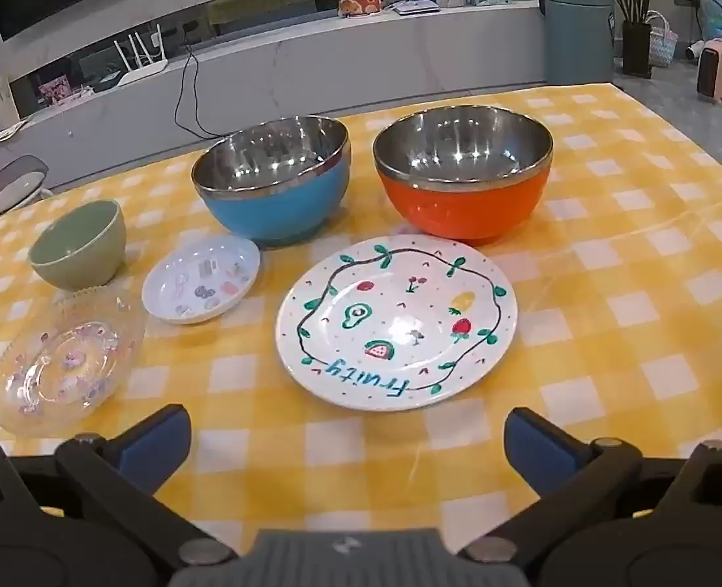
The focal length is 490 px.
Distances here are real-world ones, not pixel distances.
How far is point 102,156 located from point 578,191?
1.85 m

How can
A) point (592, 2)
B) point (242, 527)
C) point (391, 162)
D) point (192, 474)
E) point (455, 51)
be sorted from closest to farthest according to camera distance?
1. point (242, 527)
2. point (192, 474)
3. point (391, 162)
4. point (592, 2)
5. point (455, 51)

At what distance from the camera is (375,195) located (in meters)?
0.43

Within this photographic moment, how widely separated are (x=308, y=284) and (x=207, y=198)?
0.337ft

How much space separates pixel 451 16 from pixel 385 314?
156.2 centimetres

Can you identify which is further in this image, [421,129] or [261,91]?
[261,91]

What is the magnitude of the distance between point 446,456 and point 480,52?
169.4 cm

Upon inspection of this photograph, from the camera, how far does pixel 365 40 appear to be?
1536 millimetres

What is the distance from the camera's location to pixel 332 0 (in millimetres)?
1663

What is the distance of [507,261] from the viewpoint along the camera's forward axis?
335 millimetres

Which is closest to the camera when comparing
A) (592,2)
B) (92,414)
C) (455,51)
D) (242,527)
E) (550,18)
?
(242,527)

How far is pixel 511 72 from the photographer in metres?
1.63

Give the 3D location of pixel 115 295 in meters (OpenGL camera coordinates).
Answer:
(-0.206, -0.002, -0.375)

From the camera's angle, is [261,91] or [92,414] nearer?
[92,414]

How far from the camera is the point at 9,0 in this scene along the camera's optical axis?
1326 mm

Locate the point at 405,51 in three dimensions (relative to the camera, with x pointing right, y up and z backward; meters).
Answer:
(0.159, 0.853, -1.570)

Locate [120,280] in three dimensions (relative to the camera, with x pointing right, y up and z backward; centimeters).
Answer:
(-21.6, 1.2, -40.4)

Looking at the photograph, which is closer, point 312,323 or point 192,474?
point 192,474

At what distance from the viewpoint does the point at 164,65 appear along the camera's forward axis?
1.59 meters

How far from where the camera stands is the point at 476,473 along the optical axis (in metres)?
0.23

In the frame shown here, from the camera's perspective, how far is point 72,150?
1.66 meters

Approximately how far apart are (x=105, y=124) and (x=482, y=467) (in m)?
1.89

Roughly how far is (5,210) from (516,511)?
1688 millimetres
